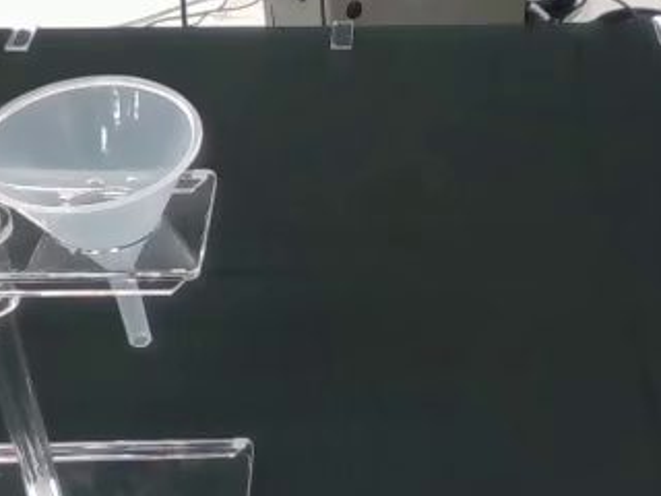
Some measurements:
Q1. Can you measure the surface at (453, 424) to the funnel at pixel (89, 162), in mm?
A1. 262 mm

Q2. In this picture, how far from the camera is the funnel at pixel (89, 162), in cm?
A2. 53.8 cm

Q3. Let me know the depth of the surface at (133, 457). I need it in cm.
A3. 67.8 cm

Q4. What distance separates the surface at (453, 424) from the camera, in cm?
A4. 68.9 cm

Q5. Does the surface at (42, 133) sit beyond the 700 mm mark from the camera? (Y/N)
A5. N

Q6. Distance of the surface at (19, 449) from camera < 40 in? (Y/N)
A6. Y

